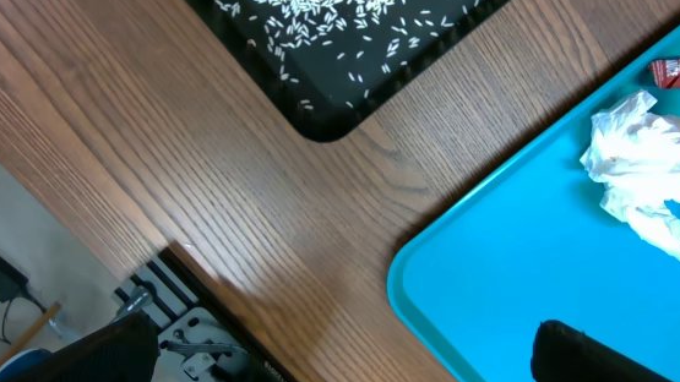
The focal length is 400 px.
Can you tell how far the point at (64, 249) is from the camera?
Estimated at 1.221 m.
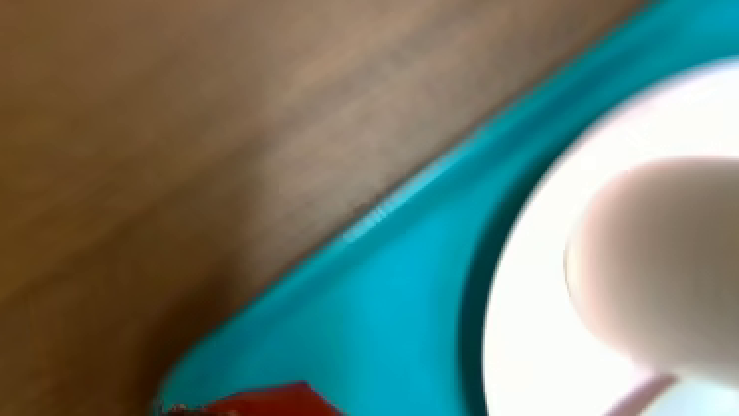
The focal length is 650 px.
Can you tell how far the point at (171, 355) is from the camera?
Estimated at 0.219 m.
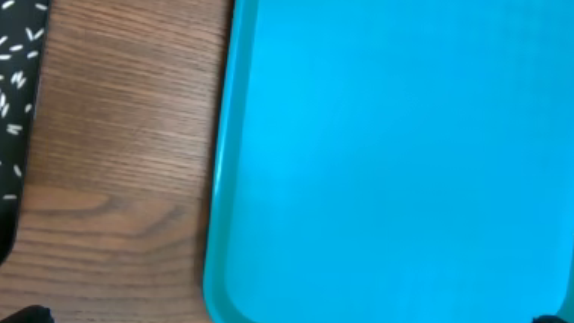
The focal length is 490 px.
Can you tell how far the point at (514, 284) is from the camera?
Estimated at 0.368 m.
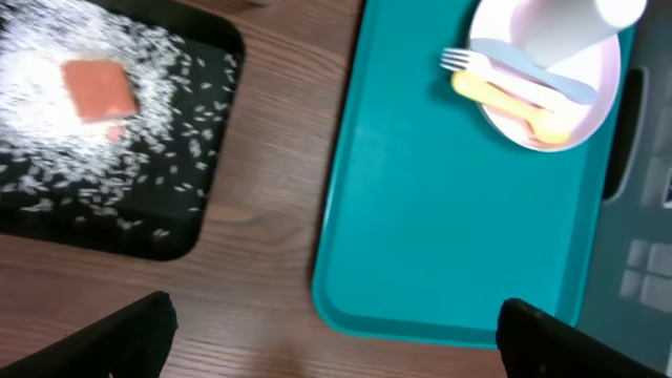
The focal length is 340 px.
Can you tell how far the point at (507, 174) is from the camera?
Estimated at 0.360 m.
